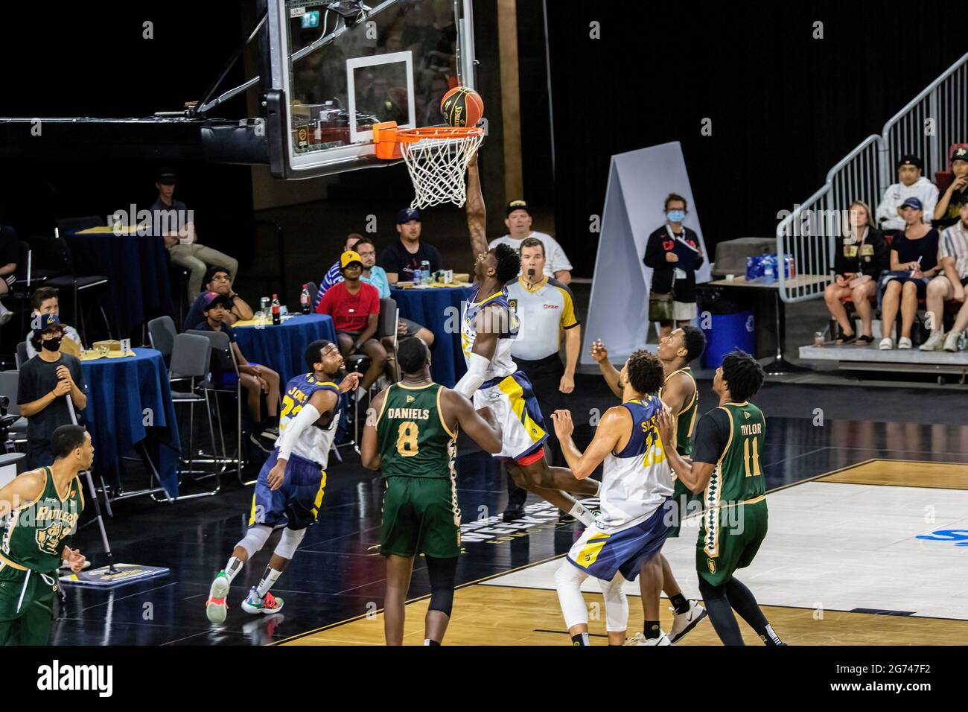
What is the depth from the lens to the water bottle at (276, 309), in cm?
1338.3
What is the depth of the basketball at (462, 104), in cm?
1085.9
